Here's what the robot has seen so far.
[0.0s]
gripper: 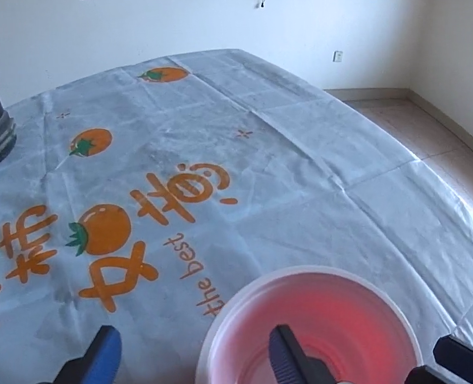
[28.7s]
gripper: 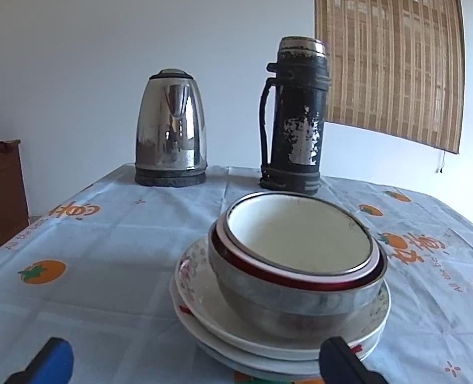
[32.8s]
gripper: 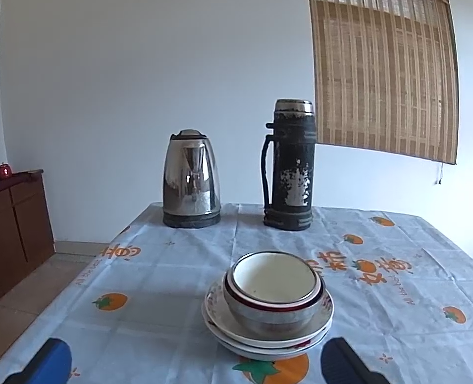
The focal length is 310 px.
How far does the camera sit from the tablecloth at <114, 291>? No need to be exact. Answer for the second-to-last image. 262 millimeters
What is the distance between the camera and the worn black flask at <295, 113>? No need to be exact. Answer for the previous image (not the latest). 589 millimeters
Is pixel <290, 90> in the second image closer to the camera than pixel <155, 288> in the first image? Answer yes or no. no
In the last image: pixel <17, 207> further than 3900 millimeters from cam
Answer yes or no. no
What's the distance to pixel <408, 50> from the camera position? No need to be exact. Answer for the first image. 2521 millimeters
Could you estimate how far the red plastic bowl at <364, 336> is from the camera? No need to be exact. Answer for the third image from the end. 136 millimeters
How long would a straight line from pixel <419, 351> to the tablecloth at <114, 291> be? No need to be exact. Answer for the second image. 298 millimeters
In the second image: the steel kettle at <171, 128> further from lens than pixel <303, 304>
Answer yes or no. yes
